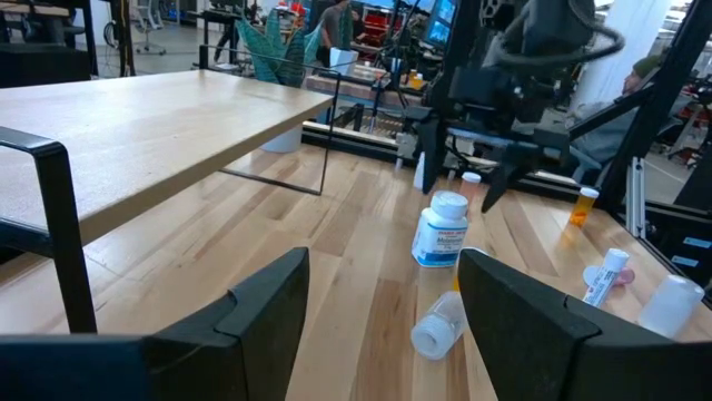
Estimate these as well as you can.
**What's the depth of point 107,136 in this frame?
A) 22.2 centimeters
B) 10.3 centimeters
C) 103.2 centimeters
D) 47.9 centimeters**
A)

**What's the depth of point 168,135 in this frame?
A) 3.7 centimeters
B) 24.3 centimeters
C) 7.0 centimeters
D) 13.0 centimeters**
B)

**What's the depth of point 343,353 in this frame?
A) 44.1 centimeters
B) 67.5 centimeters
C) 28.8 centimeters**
C)

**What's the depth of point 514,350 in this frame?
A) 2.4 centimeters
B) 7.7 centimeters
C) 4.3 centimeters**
B)

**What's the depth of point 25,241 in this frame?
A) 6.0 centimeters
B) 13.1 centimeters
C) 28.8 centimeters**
B)

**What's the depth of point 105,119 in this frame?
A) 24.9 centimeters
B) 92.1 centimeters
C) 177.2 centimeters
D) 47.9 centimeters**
A)

